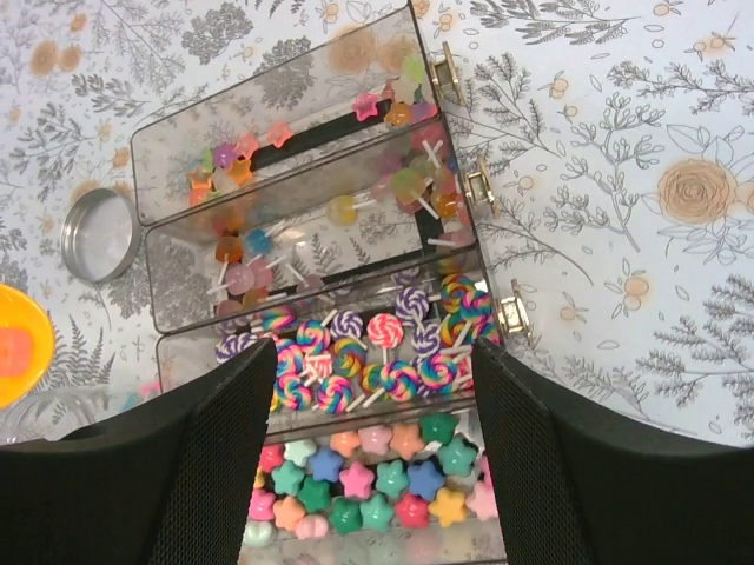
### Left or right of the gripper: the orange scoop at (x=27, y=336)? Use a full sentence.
The orange scoop at (x=27, y=336) lies to the gripper's left.

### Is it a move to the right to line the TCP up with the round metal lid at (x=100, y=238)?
no

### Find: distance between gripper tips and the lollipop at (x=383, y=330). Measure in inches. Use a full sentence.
Right now, the lollipop at (x=383, y=330) is 6.7 in from the gripper tips.

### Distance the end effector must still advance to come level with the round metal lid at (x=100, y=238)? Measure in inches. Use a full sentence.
To be level with the round metal lid at (x=100, y=238), the gripper must still advance 8.9 in.

